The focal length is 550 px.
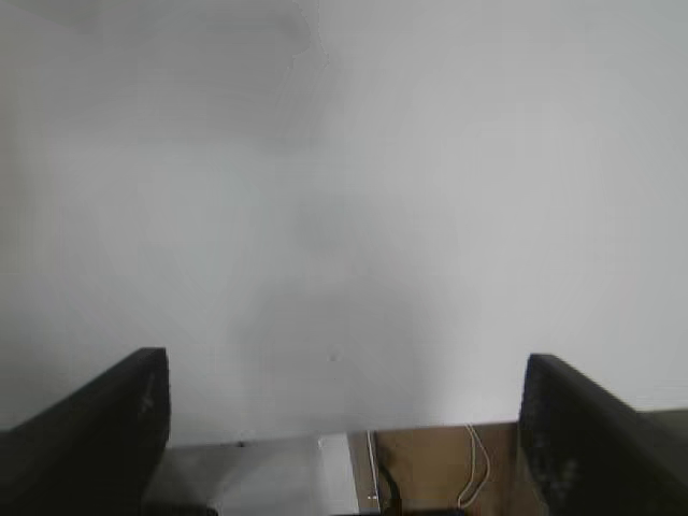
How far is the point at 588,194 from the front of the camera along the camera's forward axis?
0.281 meters

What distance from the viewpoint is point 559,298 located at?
302 millimetres

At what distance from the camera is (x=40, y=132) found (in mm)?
268

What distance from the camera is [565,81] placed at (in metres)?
0.261

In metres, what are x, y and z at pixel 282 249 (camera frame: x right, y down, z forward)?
(-0.034, 0.002, 0.291)

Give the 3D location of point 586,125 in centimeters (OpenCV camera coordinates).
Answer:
(11.6, -5.9, 26.9)

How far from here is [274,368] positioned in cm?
32.0

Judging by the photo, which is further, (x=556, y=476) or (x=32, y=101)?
(x=32, y=101)

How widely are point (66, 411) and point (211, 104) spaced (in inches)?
7.79

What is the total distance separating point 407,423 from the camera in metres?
0.334

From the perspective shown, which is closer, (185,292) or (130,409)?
(130,409)

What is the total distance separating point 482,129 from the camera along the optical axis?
268 millimetres

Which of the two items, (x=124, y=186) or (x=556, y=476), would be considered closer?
(x=556, y=476)

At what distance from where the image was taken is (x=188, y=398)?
1.074 ft

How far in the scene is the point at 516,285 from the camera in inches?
11.79

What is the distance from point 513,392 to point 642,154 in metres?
0.149

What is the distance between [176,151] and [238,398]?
149 millimetres

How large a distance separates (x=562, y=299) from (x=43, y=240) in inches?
10.95

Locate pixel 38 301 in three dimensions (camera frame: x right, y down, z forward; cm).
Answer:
(-16.8, 3.0, 30.4)

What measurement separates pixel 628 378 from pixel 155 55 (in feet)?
1.003

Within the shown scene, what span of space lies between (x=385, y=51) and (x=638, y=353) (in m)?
0.219
